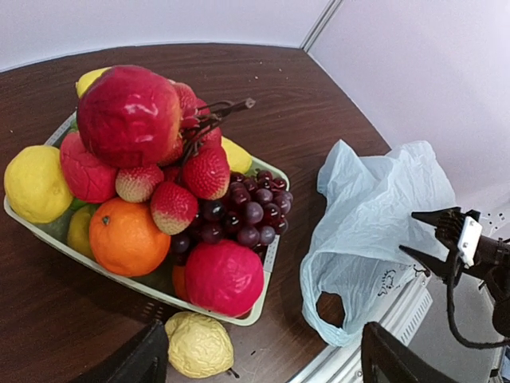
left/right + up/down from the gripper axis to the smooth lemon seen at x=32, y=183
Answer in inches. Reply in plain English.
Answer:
To center the smooth lemon seen at x=32, y=183 on the tool axis, the gripper moves 7.8 inches left and 1.1 inches up.
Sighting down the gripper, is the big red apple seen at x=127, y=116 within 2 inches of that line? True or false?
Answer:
false
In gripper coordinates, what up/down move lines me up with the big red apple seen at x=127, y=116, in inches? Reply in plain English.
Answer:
The up/down move of the end effector in its own frame that lines it up with the big red apple seen at x=127, y=116 is 2.9 inches up.
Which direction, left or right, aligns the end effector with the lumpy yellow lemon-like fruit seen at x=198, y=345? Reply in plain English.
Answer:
Horizontally, the lumpy yellow lemon-like fruit seen at x=198, y=345 is offset from the gripper to the left.
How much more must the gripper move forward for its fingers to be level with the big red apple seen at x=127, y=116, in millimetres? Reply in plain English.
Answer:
The forward offset of the big red apple seen at x=127, y=116 from the gripper's fingertips along the tool axis is 79 millimetres.
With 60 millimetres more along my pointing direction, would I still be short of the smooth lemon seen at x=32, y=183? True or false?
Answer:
true
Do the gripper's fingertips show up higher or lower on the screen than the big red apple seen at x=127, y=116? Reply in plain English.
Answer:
In the picture, the gripper's fingertips appear lower than the big red apple seen at x=127, y=116.
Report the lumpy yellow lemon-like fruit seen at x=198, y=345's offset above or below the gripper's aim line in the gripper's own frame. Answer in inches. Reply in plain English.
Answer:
The up/down move of the end effector in its own frame that lines it up with the lumpy yellow lemon-like fruit seen at x=198, y=345 is 5.2 inches down.
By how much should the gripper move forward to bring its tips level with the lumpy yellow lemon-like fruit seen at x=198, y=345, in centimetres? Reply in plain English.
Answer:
Ignoring sideways offset, the lumpy yellow lemon-like fruit seen at x=198, y=345 is ahead of the fingertips along the approach axis by 8.4 centimetres.
